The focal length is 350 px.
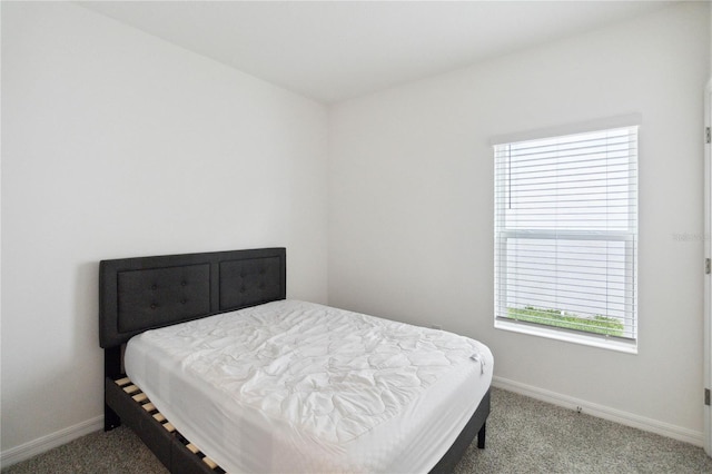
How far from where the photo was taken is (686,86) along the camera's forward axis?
2.01 metres

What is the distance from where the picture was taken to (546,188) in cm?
250

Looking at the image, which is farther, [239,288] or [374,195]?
[374,195]

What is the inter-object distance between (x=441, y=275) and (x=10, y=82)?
3.01 metres

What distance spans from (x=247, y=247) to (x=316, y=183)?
3.42 feet

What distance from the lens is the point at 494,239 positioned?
2697 millimetres

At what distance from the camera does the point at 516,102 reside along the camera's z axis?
8.41 ft

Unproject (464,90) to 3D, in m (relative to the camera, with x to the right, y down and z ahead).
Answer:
(0.88, -1.18, 2.80)

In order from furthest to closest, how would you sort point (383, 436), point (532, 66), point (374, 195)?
point (374, 195) → point (532, 66) → point (383, 436)

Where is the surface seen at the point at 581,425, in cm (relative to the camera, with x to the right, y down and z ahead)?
(142, 119, 218)

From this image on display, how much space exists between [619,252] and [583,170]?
1.91 ft

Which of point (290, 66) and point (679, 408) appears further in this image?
point (290, 66)

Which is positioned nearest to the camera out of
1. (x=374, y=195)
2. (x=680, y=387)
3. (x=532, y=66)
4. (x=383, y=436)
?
(x=383, y=436)

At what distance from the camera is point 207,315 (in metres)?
2.58

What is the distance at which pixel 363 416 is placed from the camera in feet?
4.05

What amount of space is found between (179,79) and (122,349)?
75.2 inches

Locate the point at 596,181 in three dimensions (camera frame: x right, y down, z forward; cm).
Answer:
(161, -37, 231)

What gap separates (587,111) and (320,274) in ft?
8.73

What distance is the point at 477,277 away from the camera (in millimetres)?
2766

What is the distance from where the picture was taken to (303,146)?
11.3 feet

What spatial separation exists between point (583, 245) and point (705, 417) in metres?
1.13

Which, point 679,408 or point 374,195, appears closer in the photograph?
point 679,408

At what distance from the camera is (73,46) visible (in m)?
2.03
